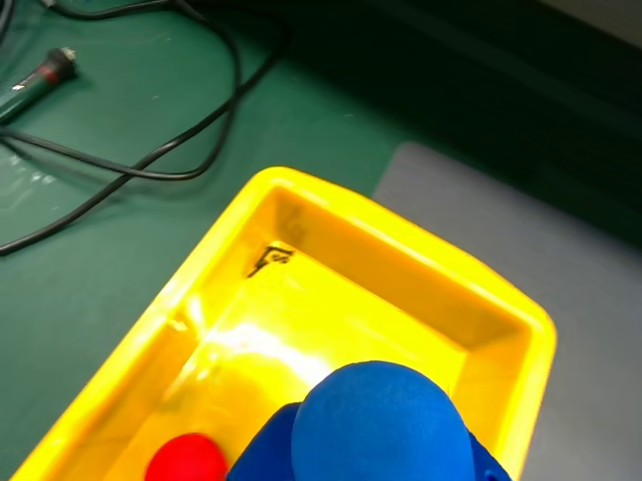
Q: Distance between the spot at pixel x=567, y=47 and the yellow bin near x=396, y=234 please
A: 24.3 cm
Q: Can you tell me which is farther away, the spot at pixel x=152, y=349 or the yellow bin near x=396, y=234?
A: The yellow bin near x=396, y=234 is more distant.
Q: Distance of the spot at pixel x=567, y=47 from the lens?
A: Roughly 26.1 cm from the viewpoint.
